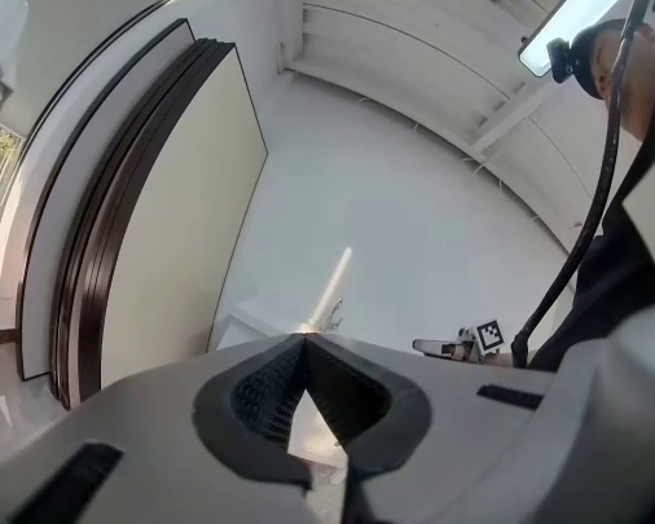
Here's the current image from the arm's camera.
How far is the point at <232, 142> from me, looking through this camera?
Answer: 0.84 m
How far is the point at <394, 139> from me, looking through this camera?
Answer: 1.57 m
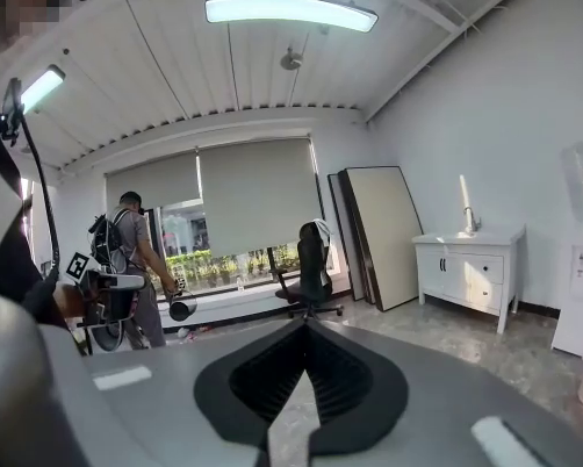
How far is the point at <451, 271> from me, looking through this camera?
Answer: 1.26 m
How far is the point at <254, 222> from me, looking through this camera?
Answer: 2.57 m
